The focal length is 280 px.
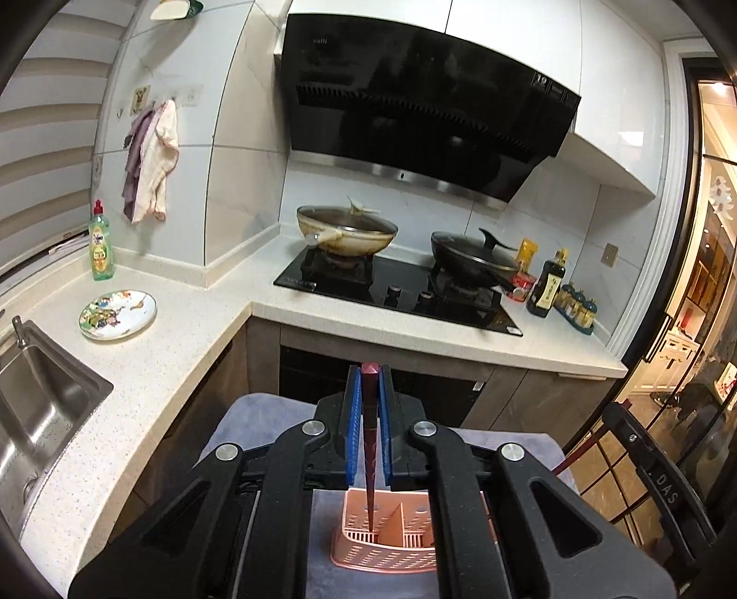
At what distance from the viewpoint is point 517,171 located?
2.833 feet

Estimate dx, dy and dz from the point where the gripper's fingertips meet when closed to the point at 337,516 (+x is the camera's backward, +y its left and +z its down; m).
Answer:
(-0.177, 0.044, 0.268)

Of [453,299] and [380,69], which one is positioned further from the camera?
[453,299]

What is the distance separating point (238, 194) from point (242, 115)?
229 millimetres

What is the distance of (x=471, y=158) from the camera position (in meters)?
0.879

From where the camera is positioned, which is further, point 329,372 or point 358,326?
point 329,372

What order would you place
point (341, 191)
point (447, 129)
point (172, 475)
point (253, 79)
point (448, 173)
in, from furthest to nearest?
point (341, 191) > point (448, 173) > point (447, 129) > point (253, 79) > point (172, 475)

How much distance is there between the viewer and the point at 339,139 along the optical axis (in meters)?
0.899

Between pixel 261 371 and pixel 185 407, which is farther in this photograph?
pixel 261 371

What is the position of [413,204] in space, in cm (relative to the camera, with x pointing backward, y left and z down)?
(-109.7, -17.9, -38.4)

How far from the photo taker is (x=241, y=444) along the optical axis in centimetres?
37.7

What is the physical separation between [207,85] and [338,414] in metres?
0.723

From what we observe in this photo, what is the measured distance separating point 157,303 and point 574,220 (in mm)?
1625

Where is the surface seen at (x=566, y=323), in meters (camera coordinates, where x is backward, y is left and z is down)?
(-0.987, -0.833, 0.103)

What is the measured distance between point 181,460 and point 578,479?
1.835m

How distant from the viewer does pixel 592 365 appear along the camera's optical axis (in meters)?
0.707

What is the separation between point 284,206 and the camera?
44.10 inches

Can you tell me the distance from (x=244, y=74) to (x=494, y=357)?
3.196 feet

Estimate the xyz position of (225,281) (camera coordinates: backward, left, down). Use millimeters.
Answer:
(-697, 391, -48)

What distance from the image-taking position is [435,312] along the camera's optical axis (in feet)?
2.597

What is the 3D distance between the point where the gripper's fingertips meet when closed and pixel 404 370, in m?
0.628

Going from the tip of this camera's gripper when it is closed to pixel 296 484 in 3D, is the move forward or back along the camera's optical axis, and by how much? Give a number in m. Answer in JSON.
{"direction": "back", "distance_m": 0.077}

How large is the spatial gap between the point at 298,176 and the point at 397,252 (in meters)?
0.520

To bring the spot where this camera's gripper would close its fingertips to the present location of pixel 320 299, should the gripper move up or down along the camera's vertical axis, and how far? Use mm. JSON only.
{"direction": "up", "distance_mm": 34}

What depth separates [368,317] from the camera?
0.699 m

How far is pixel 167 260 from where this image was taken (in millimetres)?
613

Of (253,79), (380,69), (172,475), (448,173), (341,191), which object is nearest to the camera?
(172,475)
